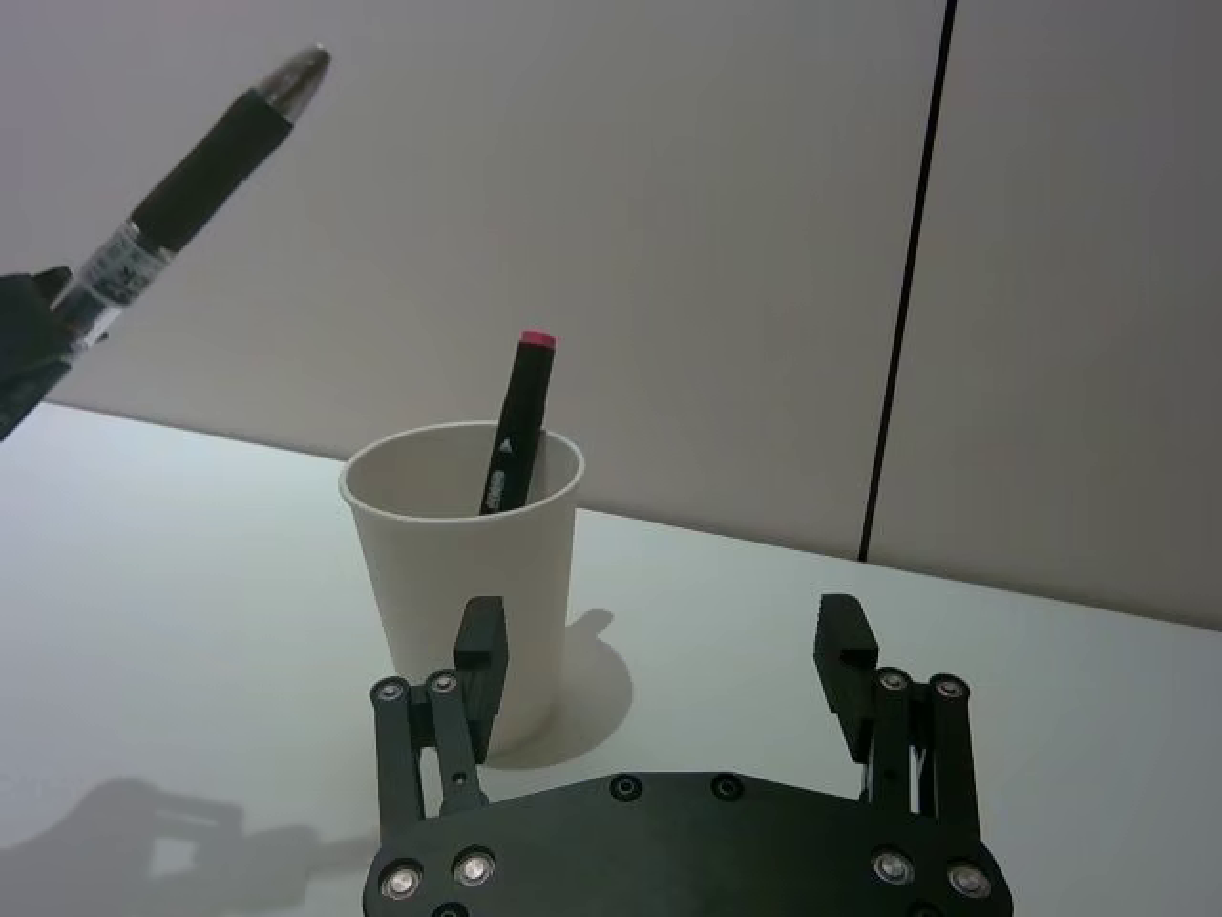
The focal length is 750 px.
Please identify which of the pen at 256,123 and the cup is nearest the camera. The pen, by the look of it.
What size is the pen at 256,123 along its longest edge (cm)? I'd say 8.2 cm.
